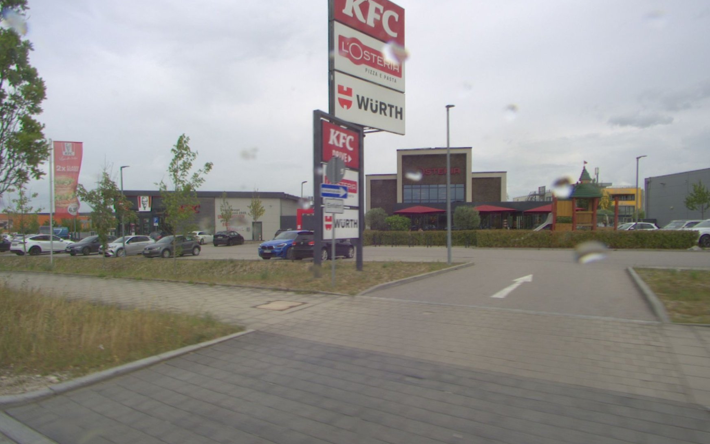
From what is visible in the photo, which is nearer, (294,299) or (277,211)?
(294,299)

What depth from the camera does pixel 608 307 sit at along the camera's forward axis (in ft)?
22.5

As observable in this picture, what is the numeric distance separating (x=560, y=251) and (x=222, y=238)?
2988cm

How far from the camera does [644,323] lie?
5707 millimetres

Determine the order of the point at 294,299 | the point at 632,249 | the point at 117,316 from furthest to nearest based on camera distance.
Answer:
the point at 632,249 > the point at 294,299 > the point at 117,316

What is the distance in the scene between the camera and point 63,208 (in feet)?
69.0

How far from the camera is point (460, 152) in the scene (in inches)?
1705

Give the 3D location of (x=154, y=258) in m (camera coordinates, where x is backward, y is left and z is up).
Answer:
(-24.87, 12.66, -2.19)

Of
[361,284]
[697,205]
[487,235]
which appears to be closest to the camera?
[361,284]

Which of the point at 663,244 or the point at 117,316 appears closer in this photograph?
the point at 117,316

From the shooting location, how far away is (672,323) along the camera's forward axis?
566 cm

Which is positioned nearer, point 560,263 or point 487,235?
point 560,263

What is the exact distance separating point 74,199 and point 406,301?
833 inches

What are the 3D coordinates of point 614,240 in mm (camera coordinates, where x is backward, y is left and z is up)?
(-23617, -15077, -1041)

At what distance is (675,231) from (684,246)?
0.97m

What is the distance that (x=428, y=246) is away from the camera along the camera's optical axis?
30.4 meters

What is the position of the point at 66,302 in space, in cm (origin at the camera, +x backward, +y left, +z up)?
(-764, 563, -151)

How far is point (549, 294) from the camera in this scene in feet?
27.3

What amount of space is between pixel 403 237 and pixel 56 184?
22740 millimetres

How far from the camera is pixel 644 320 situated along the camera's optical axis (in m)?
5.86

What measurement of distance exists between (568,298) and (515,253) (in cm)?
1592

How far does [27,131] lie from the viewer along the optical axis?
7157mm

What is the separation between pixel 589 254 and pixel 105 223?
25.0m
